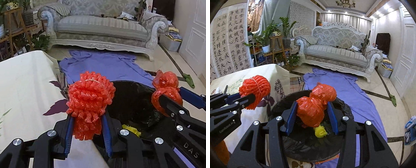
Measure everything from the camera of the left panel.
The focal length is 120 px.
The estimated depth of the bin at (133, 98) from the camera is 37 cm.
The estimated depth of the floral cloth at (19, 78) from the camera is 22 cm.
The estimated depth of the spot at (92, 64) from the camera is 138 cm.
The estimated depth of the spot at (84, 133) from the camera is 11 cm.
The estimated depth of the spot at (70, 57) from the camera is 148 cm.
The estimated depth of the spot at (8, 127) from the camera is 13 cm.
